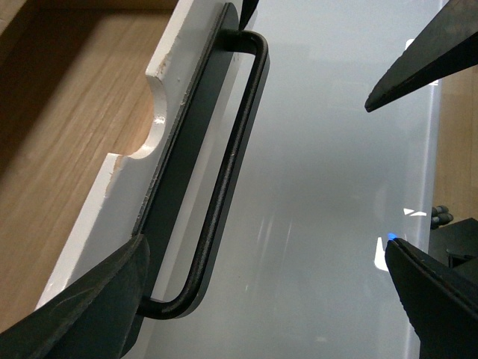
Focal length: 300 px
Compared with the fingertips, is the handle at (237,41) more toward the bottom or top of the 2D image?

top

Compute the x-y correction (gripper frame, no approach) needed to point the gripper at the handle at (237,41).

0.4 in to the left and 2.1 in up

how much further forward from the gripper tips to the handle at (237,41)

4.7 in

